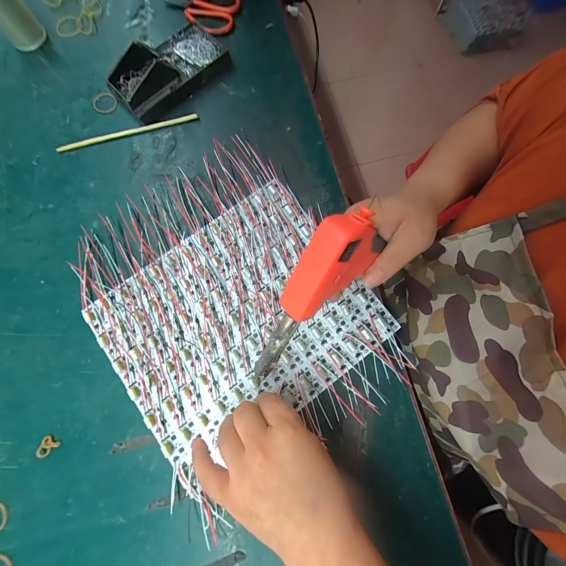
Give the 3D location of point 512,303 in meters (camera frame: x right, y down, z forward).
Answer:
(0.189, 0.017, 0.203)

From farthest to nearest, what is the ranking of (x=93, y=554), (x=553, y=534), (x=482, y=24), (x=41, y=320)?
(x=482, y=24)
(x=41, y=320)
(x=93, y=554)
(x=553, y=534)

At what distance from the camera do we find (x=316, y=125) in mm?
339

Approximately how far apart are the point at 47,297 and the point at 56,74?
0.350 metres

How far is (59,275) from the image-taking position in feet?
0.997

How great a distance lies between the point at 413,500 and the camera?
10.08 inches

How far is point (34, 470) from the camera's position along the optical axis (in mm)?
264

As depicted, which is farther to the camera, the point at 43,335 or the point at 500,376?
the point at 43,335

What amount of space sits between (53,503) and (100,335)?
17.5 cm

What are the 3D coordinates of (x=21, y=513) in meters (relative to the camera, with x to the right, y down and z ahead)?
(-0.275, 0.242, 0.258)

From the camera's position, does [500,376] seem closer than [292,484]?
No

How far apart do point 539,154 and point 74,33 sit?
63.2 cm

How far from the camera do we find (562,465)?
0.549 ft

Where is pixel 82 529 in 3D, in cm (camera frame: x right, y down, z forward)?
(-20.7, 25.3, 25.2)

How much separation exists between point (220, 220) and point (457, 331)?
0.290m

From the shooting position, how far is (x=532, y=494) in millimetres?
184

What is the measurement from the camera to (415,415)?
0.271 metres

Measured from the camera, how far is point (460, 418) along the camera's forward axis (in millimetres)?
236

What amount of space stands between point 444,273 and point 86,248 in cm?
41.8

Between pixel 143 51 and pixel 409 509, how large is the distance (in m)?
0.634

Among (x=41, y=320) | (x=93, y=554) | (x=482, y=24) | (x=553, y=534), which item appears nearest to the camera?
(x=553, y=534)

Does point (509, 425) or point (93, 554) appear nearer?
point (509, 425)

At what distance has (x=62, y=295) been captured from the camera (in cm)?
30.1
